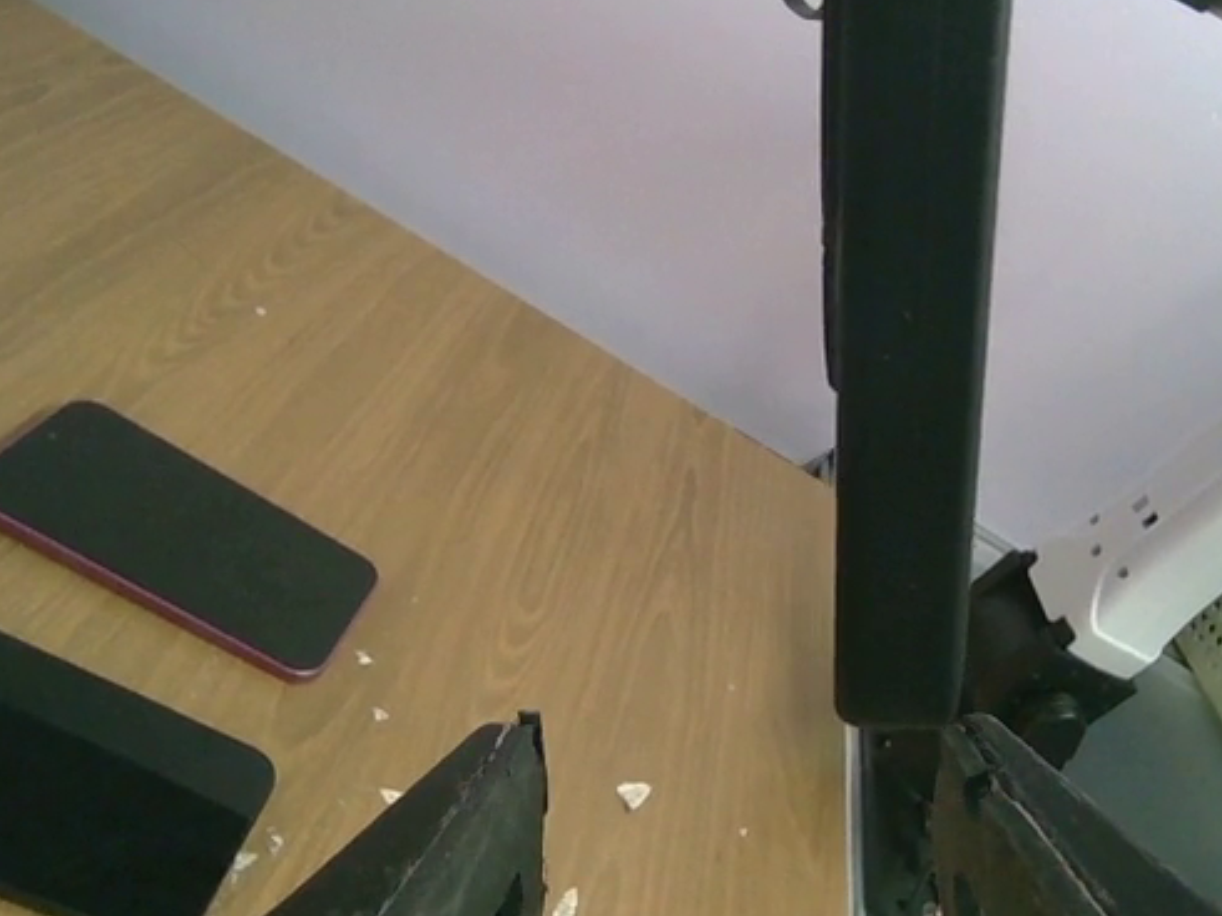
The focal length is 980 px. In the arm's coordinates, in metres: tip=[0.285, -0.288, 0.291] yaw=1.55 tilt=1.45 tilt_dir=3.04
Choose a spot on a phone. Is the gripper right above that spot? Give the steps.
Phone: pixel (90, 486)
Spot straight below the gripper: (738, 778)
Gap right in the image ≈ -0.133 m
Gap up in the image ≈ 0.245 m
Image right, in the arm's axes = (cos(yaw), sin(yaw)) = (cos(1.55), sin(1.55)) = (0.021, 1.000)
Image up, in the arm's axes = (-sin(yaw), cos(yaw)) = (-1.000, 0.021)
Move = gap right × image right + gap up × image up = -0.133 × (0.021, 1.000) + 0.245 × (-1.000, 0.021) = (-0.248, -0.128) m
Goal = tip + move = (0.285, -0.288) + (-0.248, -0.128) = (0.037, -0.416) m
Length of the move = √((-0.248)² + (-0.128)²) = 0.279 m
Lined up (within 0.02 m)? 0.279 ≥ 0.02, so no
